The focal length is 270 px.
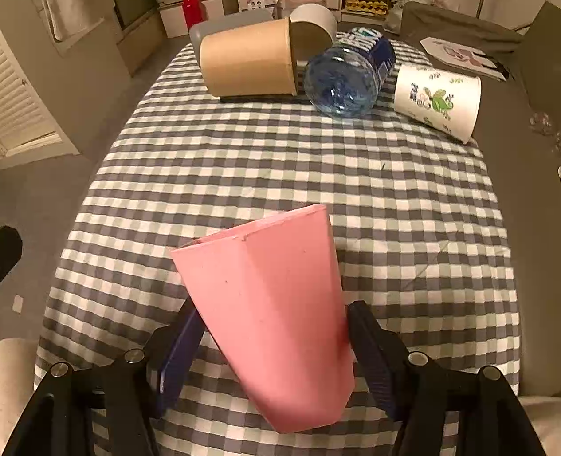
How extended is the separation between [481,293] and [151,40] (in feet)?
6.850

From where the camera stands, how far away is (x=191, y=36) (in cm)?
26.4

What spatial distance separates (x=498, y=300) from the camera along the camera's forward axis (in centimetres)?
15.2

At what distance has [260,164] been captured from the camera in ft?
0.726

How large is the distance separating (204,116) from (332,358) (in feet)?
0.831

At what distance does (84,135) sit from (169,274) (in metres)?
1.287

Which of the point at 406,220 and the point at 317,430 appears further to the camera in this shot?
the point at 406,220

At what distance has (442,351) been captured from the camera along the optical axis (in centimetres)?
14.3

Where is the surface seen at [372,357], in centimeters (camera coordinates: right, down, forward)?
(3.0, 4.3, 8.0)

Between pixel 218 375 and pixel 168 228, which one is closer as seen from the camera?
pixel 218 375

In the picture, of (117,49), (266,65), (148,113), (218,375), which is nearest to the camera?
(218,375)

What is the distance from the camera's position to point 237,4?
1.508 m

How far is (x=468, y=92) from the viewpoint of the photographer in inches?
7.01

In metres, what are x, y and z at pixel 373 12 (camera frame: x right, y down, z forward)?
(0.654, -1.516, 1.393)

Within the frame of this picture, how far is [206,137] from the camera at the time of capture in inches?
9.53

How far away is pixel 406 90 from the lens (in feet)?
0.696

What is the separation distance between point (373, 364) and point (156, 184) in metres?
0.215

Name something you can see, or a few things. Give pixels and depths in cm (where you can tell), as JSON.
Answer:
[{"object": "printed white cup", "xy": [438, 100], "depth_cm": 19.7}, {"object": "checked tablecloth", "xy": [276, 173], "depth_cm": 21.6}, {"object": "blue water bottle", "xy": [347, 73]}, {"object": "brown cardboard tub", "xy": [250, 58], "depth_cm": 21.3}, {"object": "faceted pink cup", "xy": [272, 316], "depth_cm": 8.4}]
